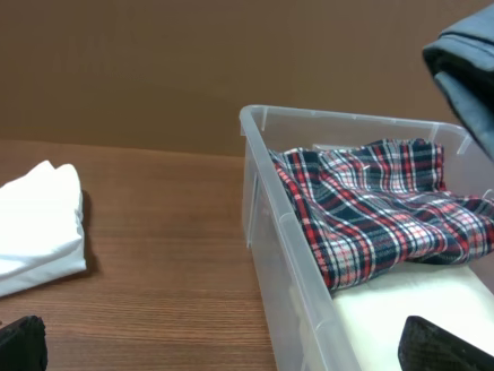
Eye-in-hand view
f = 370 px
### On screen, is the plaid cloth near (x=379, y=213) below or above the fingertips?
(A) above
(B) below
(A)

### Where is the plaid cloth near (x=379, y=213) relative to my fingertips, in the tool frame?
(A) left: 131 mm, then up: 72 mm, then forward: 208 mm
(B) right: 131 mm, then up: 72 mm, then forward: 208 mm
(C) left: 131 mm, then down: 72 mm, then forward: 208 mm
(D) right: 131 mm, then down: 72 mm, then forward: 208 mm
(D)

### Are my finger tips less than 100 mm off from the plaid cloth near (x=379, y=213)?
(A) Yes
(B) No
(B)

